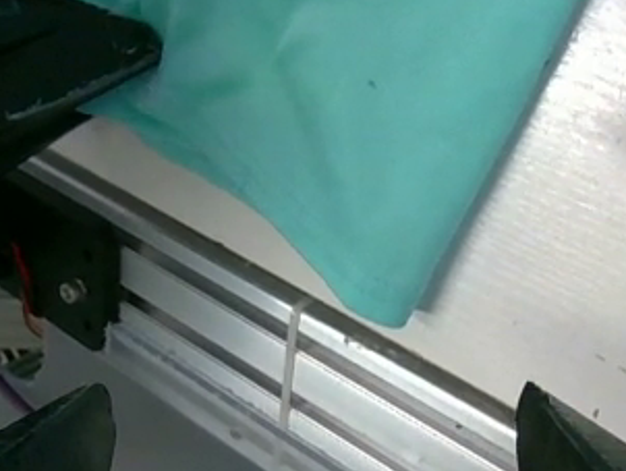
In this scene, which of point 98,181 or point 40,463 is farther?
point 98,181

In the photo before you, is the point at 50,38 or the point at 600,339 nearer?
the point at 600,339

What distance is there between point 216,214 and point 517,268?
130mm

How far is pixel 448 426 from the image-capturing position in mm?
288

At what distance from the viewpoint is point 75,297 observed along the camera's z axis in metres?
0.388

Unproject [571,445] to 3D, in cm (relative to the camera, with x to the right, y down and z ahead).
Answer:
(3.6, 2.9, 11.1)

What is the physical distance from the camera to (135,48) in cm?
29.6

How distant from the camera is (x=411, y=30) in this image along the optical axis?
24.8cm

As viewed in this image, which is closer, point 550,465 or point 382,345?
point 550,465

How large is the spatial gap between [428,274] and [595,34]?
0.288ft

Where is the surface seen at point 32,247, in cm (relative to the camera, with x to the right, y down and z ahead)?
(-13.7, 0.7, 40.3)

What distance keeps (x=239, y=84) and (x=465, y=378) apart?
13.0cm

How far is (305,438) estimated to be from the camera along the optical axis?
0.337 metres

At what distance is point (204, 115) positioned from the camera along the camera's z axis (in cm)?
30.6

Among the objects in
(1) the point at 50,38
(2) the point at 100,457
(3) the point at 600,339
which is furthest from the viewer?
(1) the point at 50,38

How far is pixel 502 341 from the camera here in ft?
0.864

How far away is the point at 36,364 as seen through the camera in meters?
0.457

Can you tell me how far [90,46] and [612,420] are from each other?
211mm

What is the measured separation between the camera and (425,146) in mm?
251

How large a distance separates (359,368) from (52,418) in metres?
0.192

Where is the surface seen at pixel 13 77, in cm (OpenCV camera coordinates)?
(-9.5, -5.0, 26.8)

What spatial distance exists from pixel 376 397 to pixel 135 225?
5.27 inches

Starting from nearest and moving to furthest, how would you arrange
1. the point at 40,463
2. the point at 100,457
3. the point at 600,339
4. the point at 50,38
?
the point at 40,463 < the point at 100,457 < the point at 600,339 < the point at 50,38
